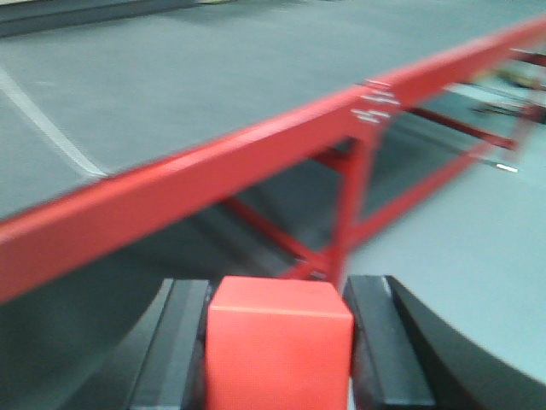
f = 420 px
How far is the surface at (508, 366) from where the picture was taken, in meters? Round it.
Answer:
0.08
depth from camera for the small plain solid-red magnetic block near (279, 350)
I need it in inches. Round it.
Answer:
4
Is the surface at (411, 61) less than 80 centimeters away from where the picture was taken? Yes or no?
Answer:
no
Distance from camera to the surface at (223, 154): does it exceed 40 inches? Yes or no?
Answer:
no
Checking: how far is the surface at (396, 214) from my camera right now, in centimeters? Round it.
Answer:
173
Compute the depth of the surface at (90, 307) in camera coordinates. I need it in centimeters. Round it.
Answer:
149
